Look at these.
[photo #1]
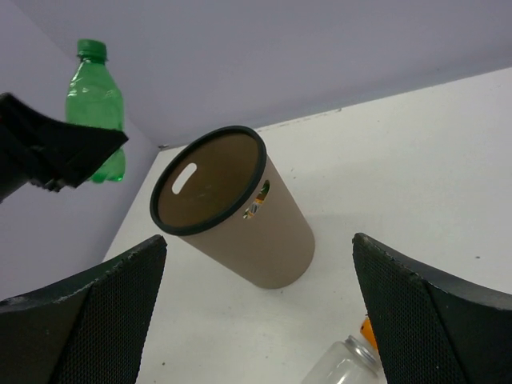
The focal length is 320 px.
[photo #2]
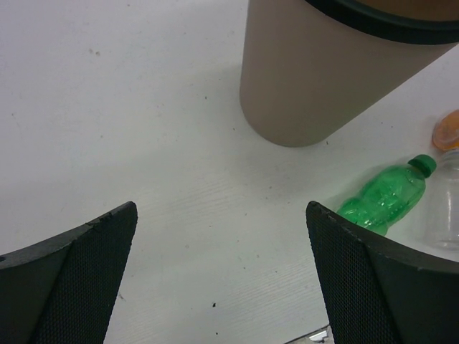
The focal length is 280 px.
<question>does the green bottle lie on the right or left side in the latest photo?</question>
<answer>right</answer>
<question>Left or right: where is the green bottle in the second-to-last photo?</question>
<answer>left</answer>
